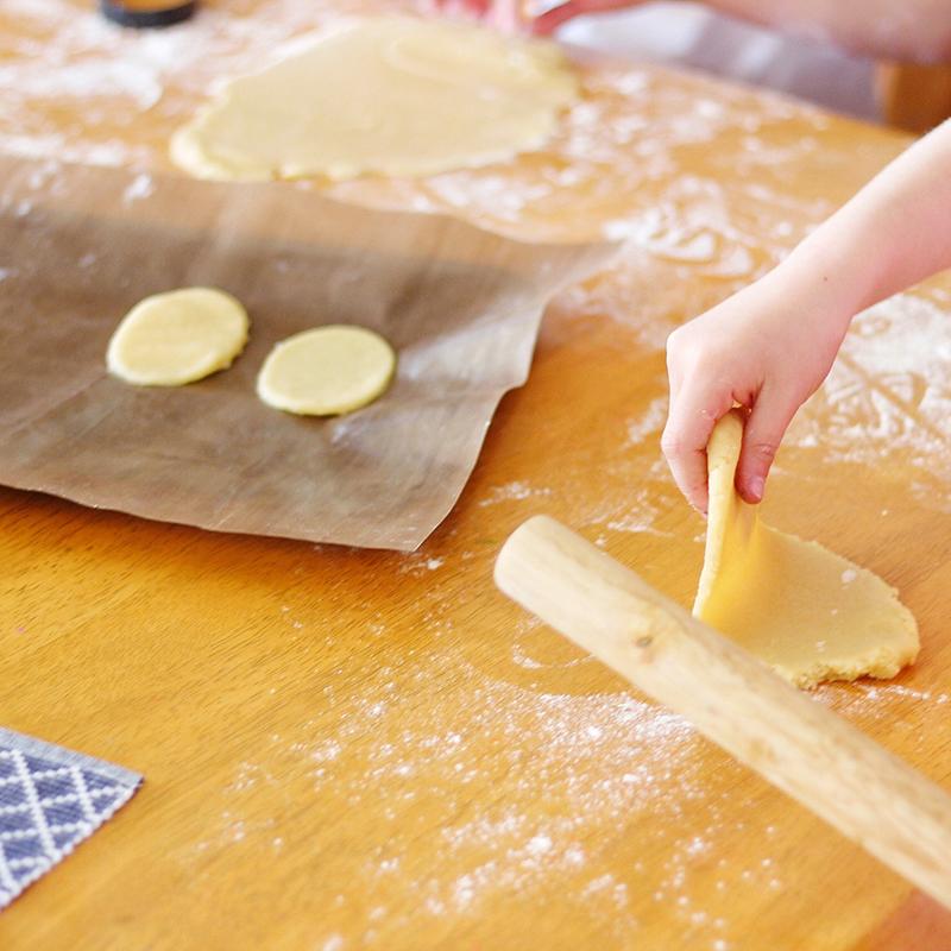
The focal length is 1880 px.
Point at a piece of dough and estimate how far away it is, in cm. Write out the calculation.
Location: (382, 104)
Endpoints: (171, 143), (574, 79)
Size in the image = sqrt((574 - 171)^2 + (143 - 79)^2) = 408 px
Real size: about 23.0 cm
Depth = focal length * real size / size in the image = 1880 * 23.0 / 408 = 106.0 cm
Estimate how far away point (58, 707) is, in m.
0.641
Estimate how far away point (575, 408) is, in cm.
79.5
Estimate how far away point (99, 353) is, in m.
0.845
